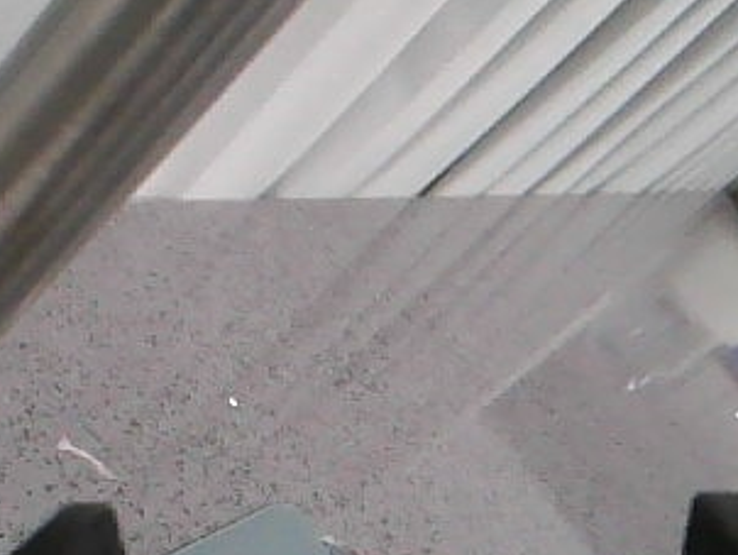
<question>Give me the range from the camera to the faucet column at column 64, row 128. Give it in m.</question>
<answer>It's about 0.145 meters away.</answer>
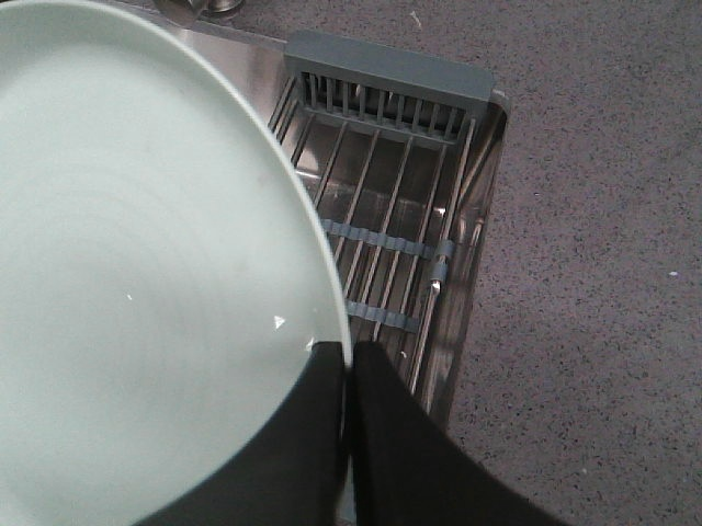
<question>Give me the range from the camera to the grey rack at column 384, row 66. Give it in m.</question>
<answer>It's about 0.491 meters away.</answer>
